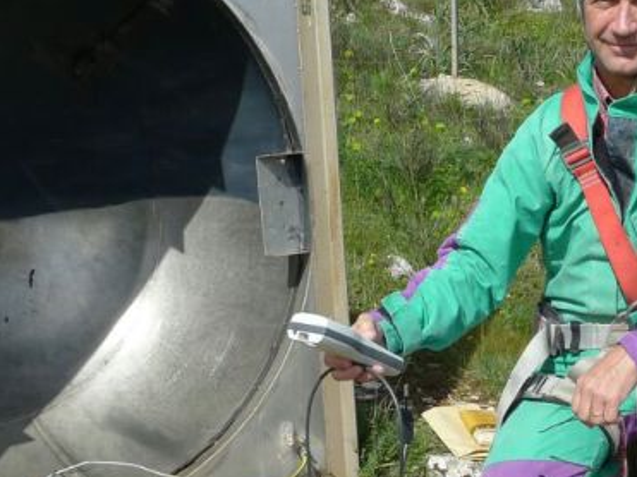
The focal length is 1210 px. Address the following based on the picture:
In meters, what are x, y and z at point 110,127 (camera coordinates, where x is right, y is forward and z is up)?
(-0.57, 3.46, 0.30)

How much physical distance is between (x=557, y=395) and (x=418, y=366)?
1489 mm

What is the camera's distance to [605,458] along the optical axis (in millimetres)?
2845

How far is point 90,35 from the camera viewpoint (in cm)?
341

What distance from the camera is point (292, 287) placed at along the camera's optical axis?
3.22m

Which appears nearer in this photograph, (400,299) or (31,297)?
(400,299)

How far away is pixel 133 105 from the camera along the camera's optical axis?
11.2 ft

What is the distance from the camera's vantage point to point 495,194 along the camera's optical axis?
2.87 meters

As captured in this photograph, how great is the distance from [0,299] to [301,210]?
36.0 inches

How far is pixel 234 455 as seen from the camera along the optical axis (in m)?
3.15

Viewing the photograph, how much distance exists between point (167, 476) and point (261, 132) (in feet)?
3.05

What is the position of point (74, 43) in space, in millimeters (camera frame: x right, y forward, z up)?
(-654, 3441, 524)

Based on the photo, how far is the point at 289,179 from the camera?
3.14 m

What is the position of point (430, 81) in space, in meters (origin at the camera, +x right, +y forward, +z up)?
(0.67, 7.18, 0.92)

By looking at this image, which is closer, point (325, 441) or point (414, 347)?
point (414, 347)

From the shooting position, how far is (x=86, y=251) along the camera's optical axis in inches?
138

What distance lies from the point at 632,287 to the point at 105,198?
155cm

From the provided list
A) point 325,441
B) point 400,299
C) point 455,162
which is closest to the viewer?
point 400,299

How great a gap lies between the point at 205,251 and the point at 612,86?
4.00ft

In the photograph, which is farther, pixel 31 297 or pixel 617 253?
pixel 31 297

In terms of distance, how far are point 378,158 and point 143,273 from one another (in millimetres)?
2405

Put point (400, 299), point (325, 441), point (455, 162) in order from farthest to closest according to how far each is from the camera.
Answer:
point (455, 162) → point (325, 441) → point (400, 299)

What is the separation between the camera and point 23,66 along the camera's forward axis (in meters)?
3.45
